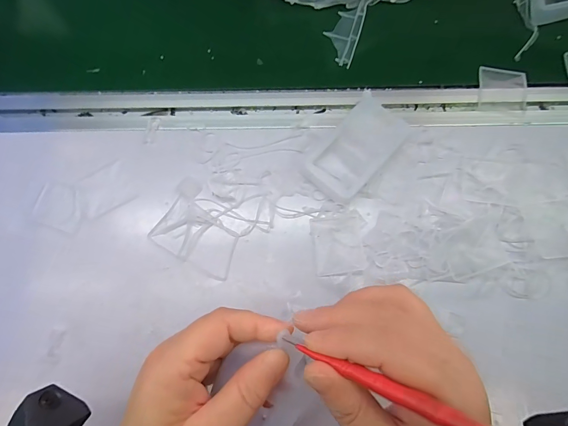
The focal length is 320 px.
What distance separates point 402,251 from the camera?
279 millimetres

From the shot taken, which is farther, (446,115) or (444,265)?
(446,115)

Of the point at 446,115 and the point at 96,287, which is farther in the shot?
the point at 446,115

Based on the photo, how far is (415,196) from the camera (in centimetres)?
28.9

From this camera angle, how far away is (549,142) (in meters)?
0.30

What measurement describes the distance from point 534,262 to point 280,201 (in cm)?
22.6

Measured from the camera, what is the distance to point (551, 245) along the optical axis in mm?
275

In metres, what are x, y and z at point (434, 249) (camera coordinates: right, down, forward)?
(0.127, 0.031, 0.271)

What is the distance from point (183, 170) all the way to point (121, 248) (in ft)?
0.30

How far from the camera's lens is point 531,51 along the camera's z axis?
1.085ft

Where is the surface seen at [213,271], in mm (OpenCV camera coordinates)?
(-63, 52, 284)

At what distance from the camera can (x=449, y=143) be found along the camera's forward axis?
30.1 cm

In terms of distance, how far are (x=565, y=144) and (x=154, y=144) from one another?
39.1 cm

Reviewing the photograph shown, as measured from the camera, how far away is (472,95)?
31.8cm

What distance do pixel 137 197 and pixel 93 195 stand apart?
4.2 centimetres

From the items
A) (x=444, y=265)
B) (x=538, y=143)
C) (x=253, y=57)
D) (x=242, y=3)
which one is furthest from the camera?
(x=253, y=57)

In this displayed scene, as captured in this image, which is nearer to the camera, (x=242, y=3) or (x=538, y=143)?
(x=538, y=143)

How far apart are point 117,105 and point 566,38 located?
18.67 inches

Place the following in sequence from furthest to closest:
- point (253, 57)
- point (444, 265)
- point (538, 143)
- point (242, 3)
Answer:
point (253, 57)
point (242, 3)
point (538, 143)
point (444, 265)

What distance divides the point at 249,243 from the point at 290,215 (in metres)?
0.04

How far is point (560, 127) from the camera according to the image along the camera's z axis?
0.30 meters

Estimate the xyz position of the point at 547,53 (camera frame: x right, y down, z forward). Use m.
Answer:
(0.274, -0.166, 0.333)

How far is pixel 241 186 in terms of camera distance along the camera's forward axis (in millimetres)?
297
